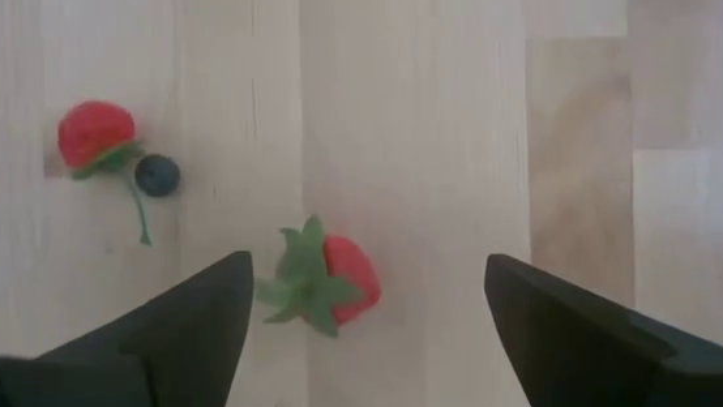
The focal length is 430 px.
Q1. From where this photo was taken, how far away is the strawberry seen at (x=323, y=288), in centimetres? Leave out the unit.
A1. 15.2

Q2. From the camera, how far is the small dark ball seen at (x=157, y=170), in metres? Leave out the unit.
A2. 0.155

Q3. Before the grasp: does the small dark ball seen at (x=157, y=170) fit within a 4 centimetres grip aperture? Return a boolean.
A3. True

